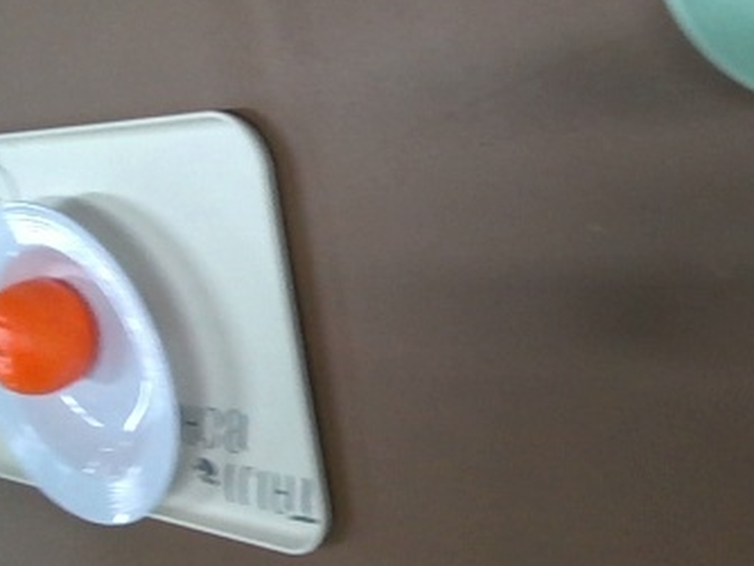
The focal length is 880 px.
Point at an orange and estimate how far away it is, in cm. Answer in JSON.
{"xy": [37, 337], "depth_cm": 54.0}
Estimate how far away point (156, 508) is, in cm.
61.4
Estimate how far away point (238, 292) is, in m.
0.506
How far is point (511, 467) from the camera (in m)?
0.440
